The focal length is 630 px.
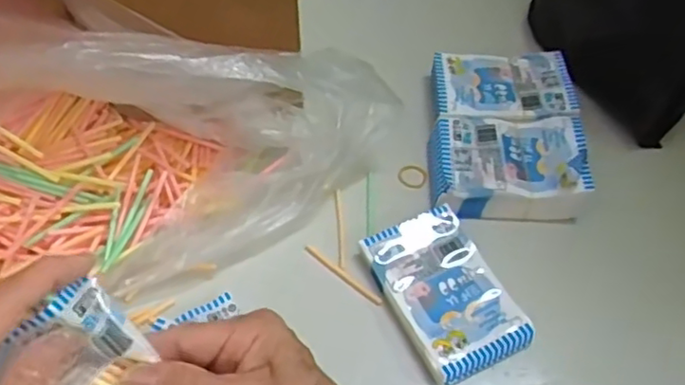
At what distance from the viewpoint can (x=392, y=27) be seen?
0.571 meters

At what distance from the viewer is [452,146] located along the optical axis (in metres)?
0.462

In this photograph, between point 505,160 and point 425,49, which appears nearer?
point 505,160

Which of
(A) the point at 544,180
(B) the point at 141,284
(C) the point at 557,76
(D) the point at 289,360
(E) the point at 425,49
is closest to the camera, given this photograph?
(D) the point at 289,360

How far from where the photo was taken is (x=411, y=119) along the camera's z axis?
0.506 meters

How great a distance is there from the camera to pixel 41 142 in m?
0.426

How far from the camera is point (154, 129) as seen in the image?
0.451 m

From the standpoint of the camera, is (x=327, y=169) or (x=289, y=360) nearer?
(x=289, y=360)

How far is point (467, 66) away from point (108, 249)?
0.998 feet

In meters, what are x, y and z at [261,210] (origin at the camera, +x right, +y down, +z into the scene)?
(-0.054, 0.012, 0.423)

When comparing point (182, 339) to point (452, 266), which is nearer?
point (182, 339)

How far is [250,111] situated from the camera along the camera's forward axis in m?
0.432

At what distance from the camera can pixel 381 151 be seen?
0.485 meters

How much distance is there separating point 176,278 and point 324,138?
0.448 ft

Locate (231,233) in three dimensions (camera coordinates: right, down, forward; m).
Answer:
(-0.072, 0.027, 0.410)

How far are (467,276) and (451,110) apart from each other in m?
0.134

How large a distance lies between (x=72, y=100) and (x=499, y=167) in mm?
300

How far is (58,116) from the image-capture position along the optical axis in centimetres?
43.2

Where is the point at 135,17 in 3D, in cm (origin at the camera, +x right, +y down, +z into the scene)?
(-12.6, -10.7, 38.6)

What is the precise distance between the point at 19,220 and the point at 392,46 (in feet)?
1.076

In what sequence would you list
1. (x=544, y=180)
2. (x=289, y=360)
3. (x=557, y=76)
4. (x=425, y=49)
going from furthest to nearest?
(x=425, y=49)
(x=557, y=76)
(x=544, y=180)
(x=289, y=360)

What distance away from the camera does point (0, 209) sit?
1.307ft

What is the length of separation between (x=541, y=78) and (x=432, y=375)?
256 mm
